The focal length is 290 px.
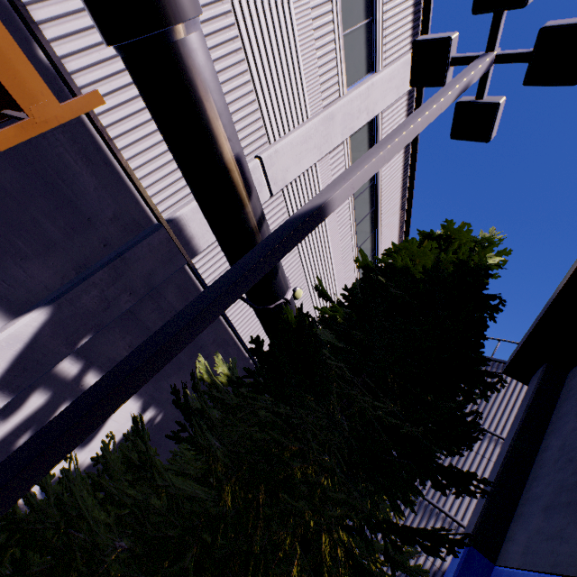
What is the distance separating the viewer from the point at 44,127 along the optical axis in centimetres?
243

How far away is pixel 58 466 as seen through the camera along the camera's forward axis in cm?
588

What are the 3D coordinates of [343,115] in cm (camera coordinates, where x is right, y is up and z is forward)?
(143, 454, 758)

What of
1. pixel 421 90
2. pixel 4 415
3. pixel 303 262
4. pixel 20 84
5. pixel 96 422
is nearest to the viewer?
pixel 96 422

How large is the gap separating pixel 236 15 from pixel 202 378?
5987mm

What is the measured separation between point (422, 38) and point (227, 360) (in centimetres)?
831

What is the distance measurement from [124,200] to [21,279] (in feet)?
6.18

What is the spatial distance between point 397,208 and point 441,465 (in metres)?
11.3

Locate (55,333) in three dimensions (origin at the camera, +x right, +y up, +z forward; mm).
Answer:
(-3774, -723, 4672)

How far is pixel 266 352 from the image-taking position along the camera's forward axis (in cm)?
356

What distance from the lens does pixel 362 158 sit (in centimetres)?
317

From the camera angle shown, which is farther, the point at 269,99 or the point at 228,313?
the point at 228,313

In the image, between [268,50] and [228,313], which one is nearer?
[268,50]

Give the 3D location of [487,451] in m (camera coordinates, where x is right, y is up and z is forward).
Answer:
(6.71, -5.49, 9.73)

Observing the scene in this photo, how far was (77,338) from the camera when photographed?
4961 millimetres

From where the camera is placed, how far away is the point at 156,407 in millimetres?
7168

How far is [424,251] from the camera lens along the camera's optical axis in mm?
4305

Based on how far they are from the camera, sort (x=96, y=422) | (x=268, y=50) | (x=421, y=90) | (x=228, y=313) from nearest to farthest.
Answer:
1. (x=96, y=422)
2. (x=268, y=50)
3. (x=228, y=313)
4. (x=421, y=90)

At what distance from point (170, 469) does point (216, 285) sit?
10.3 feet

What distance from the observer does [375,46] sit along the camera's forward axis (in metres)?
7.80

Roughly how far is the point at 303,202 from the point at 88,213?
17.1ft

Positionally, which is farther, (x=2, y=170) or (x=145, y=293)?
(x=145, y=293)

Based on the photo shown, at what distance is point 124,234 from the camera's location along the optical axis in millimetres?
5047
